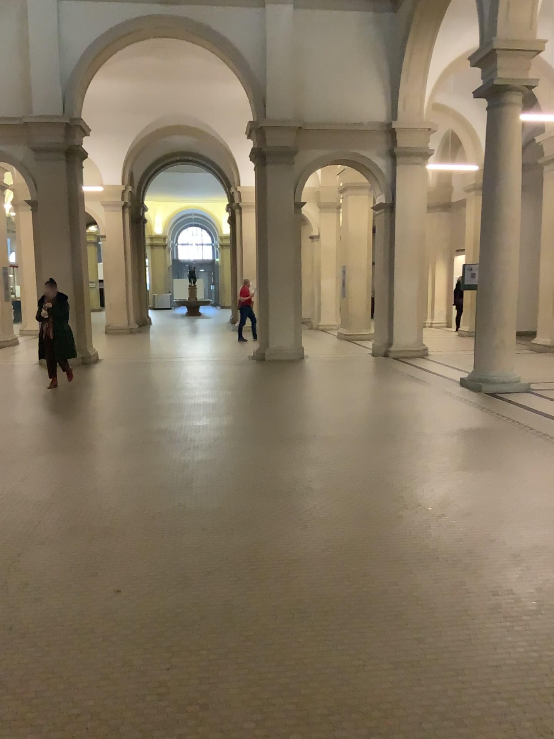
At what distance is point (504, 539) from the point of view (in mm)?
3699

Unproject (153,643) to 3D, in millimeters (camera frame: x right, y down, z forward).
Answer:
(-534, 1226, 2662)

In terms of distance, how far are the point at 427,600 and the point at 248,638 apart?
919 millimetres

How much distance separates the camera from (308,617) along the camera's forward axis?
2861mm

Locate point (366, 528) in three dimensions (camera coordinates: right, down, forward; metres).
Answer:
(0.57, 1.06, 3.89)

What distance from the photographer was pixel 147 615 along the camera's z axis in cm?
289

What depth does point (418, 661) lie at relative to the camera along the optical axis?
2533mm

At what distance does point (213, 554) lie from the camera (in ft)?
11.6

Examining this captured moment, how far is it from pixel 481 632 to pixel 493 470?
93.0 inches

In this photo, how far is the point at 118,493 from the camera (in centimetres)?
451

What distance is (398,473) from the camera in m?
4.90

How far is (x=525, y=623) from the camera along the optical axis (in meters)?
2.82

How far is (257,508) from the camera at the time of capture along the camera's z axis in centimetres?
424

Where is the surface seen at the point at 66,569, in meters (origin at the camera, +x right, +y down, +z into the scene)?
(-1.15, 1.14, 3.36)

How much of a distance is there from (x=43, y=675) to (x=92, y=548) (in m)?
1.16

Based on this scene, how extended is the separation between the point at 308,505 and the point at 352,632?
5.13ft
